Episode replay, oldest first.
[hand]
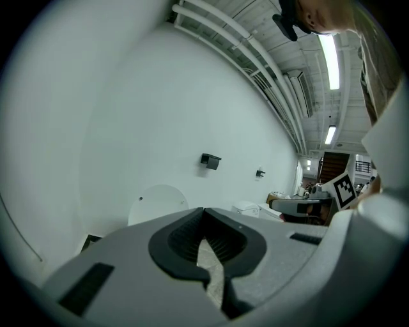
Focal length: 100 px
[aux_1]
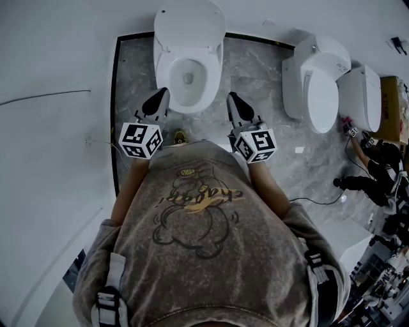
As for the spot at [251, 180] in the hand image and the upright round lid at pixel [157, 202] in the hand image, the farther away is the spot at [251, 180] in the hand image.
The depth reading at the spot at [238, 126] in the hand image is 1.26 m.
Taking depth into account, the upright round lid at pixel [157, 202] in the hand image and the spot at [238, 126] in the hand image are 1.29 m apart.
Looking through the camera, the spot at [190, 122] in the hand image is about 0.89 m away.
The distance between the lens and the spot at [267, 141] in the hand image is 1.82 m.
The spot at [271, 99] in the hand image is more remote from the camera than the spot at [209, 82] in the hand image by 0.82 m.
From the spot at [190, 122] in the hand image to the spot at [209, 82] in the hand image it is 0.60 m.
